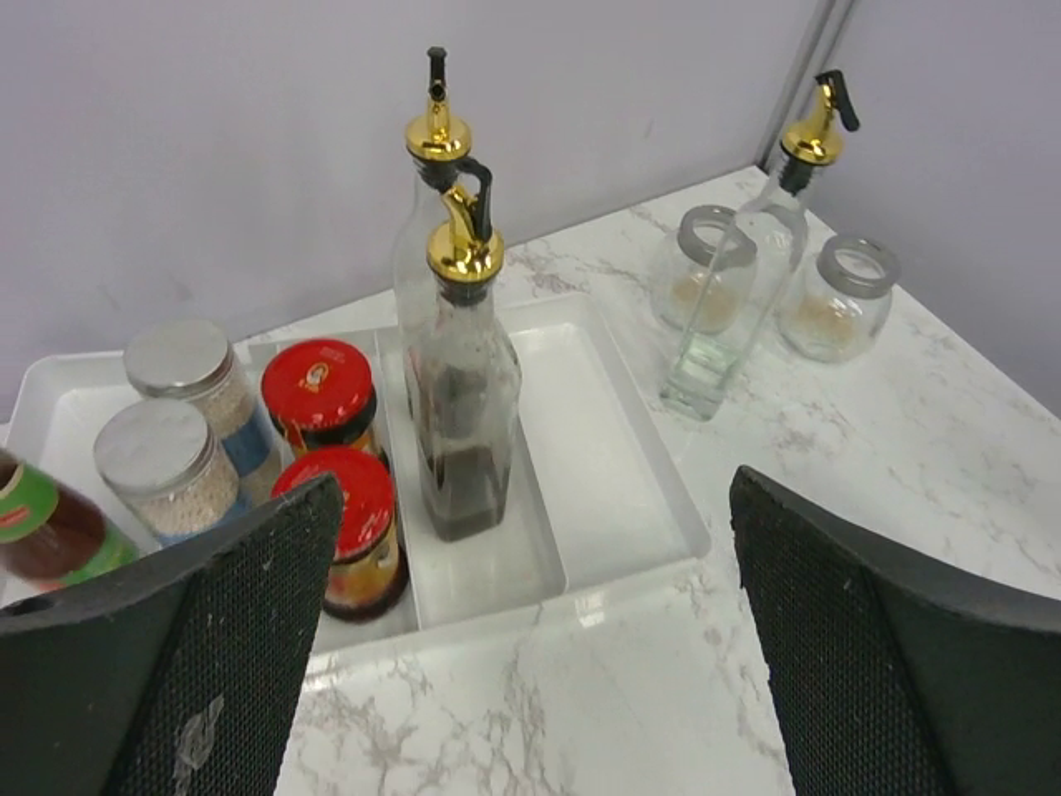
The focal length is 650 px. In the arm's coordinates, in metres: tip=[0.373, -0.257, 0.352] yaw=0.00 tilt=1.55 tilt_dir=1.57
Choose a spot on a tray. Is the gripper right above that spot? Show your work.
Tray: at (602, 513)
Spot straight below the gripper: (494, 754)
Offset right in the image ≈ 0.079 m
Offset up in the image ≈ 0.171 m
Image right, in the arm's axes = (cos(yaw), sin(yaw)) = (cos(0.00), sin(0.00)) = (1.000, 0.000)
Image up, in the arm's axes = (-sin(yaw), cos(yaw)) = (0.000, 1.000)
Move = offset right * image right + offset up * image up = 0.079 * (1.000, 0.000) + 0.171 * (0.000, 1.000) = (0.079, 0.171) m
Goal = tip + move = (0.373, -0.257) + (0.079, 0.171) = (0.452, -0.086) m
Length of the move = sqrt(0.079^2 + 0.171^2) = 0.188 m
Lined up (within 0.02 m)? 0.188 >= 0.02, so no
